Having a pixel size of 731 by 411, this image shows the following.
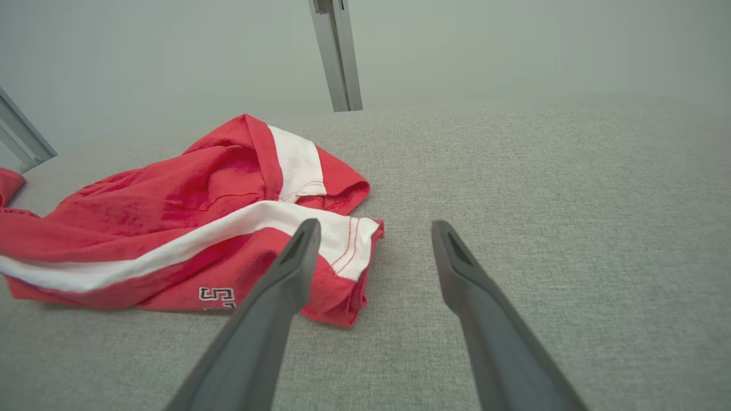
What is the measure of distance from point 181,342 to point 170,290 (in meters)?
0.033

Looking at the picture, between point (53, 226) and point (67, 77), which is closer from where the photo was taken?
point (53, 226)

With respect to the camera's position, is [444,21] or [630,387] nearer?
[630,387]

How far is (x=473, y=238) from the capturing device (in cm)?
18.8

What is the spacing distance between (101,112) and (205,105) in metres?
0.315

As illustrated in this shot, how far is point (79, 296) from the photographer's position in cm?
16.6

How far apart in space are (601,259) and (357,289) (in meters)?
0.147

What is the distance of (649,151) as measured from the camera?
0.781 ft

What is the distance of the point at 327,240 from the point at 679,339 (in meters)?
0.182

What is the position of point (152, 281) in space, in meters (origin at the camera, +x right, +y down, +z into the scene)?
(-0.130, 0.047, 0.169)

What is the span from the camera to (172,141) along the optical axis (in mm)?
406

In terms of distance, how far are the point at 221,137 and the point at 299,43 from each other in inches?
17.94

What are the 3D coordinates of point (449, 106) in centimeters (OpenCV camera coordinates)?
(10.7, -12.5, 36.2)

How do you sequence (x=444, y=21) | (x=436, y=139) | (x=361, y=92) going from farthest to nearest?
(x=361, y=92) → (x=444, y=21) → (x=436, y=139)

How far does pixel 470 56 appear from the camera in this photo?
58.8 cm

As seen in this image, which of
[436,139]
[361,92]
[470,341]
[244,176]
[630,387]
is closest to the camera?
[470,341]

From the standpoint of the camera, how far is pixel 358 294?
147 millimetres

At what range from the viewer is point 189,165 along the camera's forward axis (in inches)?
9.01

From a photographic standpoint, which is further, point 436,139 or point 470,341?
point 436,139

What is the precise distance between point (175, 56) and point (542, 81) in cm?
82.8

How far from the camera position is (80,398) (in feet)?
0.487

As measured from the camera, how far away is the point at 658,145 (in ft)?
0.796

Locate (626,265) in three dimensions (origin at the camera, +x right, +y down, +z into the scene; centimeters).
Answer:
(15.2, 3.6, 16.1)
